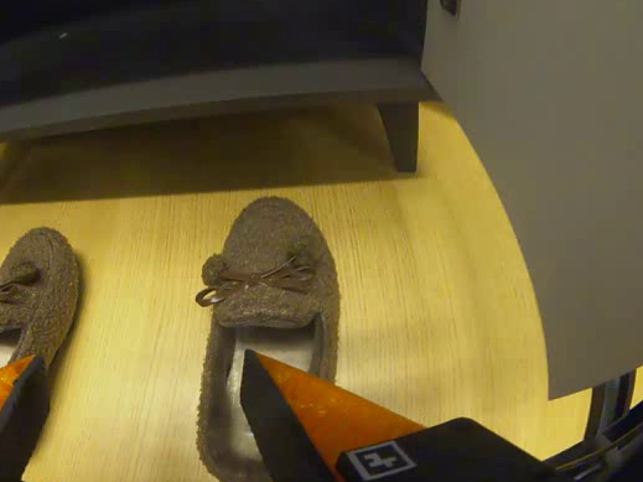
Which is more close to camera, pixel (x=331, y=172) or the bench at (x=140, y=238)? the bench at (x=140, y=238)
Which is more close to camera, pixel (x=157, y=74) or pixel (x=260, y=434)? pixel (x=260, y=434)
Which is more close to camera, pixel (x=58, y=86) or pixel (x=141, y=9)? pixel (x=58, y=86)
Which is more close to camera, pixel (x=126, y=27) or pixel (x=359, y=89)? pixel (x=359, y=89)
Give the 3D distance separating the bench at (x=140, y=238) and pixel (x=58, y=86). 7.2 in
